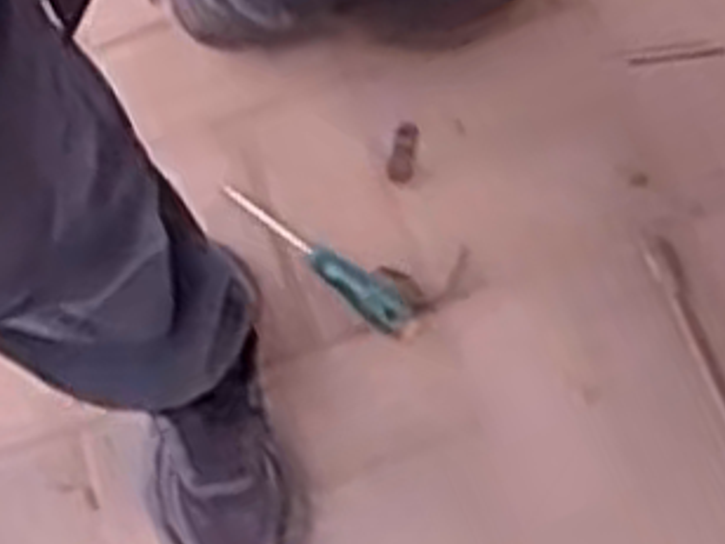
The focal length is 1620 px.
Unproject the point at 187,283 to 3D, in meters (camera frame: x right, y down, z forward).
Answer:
(-0.117, 0.008, 1.072)

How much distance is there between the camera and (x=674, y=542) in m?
1.17

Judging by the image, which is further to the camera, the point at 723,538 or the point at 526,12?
the point at 526,12

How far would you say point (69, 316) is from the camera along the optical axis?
0.91m

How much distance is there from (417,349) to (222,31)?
292mm

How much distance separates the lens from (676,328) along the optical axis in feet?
3.99

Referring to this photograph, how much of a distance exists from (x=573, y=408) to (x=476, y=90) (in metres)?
0.26

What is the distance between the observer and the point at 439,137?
127.5 cm

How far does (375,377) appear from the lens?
122.8 centimetres

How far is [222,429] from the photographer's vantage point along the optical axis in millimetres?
1130

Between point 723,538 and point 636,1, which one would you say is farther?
point 636,1

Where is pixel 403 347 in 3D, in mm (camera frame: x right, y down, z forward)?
(31, 57, 1228)

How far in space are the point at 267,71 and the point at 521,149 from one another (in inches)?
8.38

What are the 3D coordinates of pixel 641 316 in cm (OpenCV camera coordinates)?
(20.7, 3.3, 121.9)

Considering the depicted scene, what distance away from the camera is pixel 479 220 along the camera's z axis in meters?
1.25

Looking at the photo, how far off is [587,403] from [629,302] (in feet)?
0.28

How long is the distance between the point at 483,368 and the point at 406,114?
0.21 meters

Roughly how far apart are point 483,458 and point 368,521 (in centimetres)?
9.7

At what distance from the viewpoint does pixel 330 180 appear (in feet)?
4.18

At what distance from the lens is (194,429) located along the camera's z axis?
3.752 ft
